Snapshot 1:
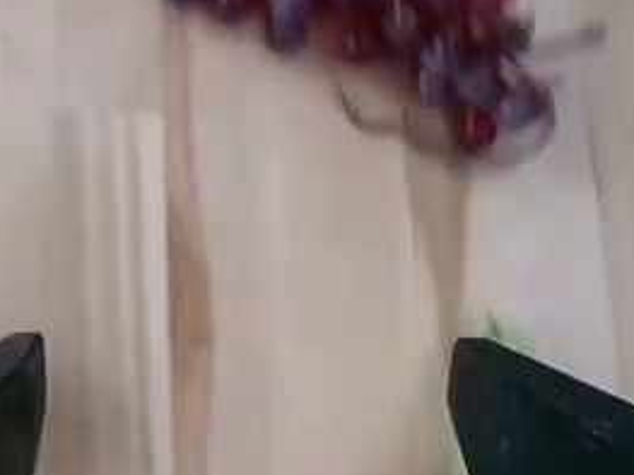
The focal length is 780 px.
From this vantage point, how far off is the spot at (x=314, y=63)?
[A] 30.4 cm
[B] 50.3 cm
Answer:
A
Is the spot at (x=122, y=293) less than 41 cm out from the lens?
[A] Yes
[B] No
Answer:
A
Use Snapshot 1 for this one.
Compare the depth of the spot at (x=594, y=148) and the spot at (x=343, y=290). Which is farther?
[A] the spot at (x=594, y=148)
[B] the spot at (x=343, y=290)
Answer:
A
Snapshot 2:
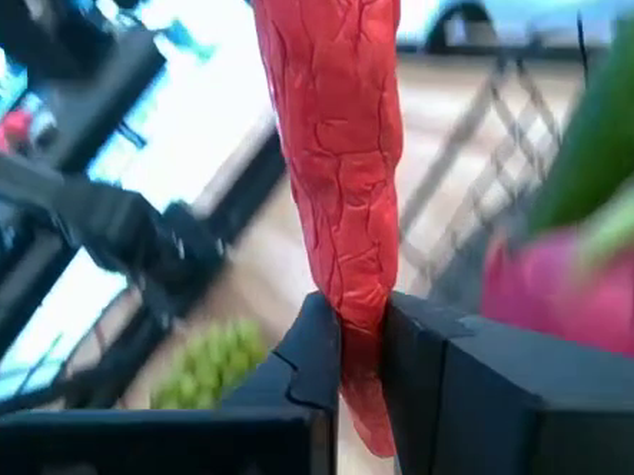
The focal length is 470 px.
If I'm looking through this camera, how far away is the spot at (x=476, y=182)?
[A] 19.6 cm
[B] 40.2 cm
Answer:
B
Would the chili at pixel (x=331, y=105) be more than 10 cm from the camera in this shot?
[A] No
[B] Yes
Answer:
A
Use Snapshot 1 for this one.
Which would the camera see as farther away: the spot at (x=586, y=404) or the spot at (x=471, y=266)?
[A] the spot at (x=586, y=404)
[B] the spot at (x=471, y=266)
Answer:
B
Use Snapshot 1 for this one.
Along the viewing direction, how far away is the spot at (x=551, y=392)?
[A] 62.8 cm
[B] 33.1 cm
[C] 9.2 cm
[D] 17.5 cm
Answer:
C
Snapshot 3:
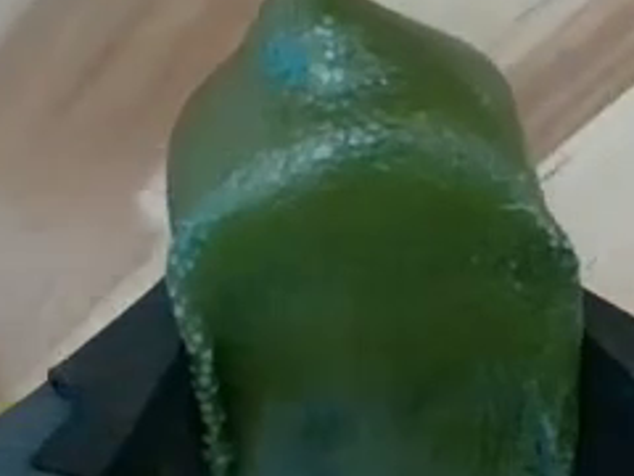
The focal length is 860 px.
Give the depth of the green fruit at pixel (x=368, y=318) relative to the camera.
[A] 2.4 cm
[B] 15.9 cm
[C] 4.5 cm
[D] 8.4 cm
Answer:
D
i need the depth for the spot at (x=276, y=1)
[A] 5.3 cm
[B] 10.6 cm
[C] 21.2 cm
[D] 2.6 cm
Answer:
B
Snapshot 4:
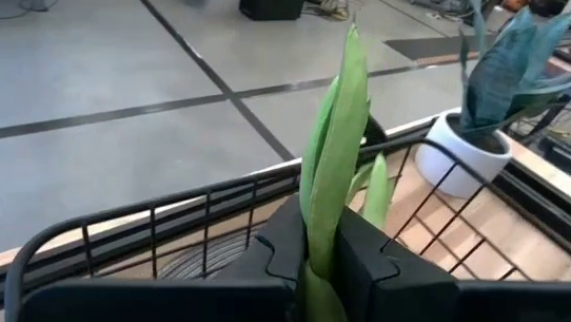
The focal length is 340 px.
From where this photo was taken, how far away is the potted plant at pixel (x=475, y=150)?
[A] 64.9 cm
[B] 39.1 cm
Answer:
B
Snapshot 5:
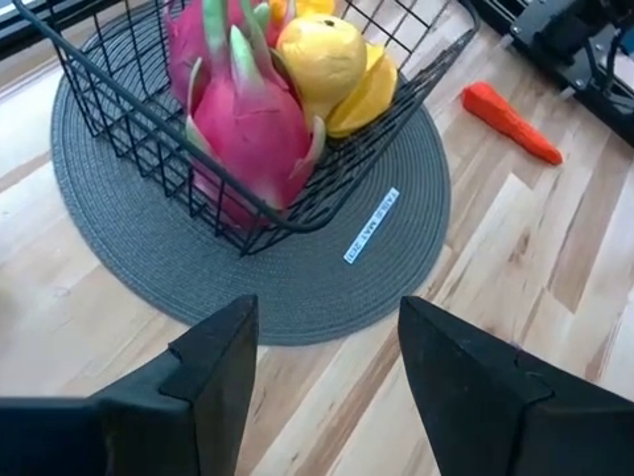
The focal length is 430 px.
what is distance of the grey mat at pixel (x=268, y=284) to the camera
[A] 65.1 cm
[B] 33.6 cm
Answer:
B
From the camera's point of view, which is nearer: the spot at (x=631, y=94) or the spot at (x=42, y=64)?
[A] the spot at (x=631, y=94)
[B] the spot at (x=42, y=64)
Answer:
B
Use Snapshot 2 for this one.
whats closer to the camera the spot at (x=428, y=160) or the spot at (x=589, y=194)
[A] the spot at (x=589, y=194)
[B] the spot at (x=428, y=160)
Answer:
A
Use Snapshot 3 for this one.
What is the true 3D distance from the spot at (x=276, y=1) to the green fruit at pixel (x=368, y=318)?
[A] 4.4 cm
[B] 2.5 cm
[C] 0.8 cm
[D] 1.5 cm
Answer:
A
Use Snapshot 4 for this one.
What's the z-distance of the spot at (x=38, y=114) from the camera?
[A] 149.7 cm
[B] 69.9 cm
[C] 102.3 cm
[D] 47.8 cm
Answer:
A
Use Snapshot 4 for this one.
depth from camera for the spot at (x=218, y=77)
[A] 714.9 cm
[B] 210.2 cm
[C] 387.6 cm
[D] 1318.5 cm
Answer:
B
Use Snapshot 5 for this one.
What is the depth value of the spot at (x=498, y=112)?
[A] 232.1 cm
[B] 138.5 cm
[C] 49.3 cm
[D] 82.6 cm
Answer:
C
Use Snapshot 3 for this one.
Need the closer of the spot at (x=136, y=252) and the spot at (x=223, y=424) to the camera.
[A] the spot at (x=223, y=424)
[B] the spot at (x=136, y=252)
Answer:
A
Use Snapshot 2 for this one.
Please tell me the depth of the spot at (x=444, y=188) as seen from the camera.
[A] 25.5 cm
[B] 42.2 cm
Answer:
B
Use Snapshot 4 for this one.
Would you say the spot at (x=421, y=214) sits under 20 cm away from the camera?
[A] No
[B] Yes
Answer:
A
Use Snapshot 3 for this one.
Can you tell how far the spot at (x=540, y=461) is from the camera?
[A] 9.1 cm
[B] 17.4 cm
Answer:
A
